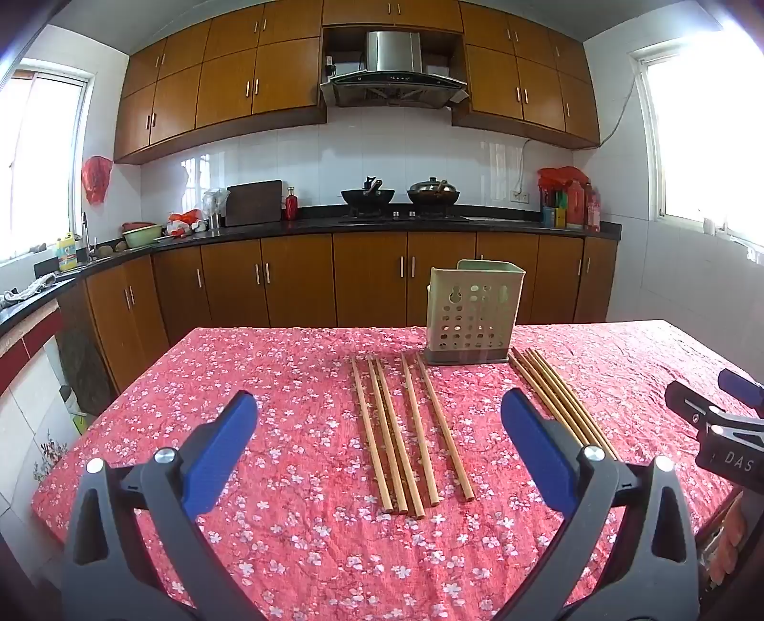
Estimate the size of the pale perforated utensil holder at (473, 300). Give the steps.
Real size ≈ 15.6 cm
Edges: (472, 363), (477, 260)
Size in pixels = √((477 - 472)² + (363 - 260)²) = 103 px
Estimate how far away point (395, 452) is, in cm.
26.7
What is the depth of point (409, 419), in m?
0.314
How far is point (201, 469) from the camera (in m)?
0.064
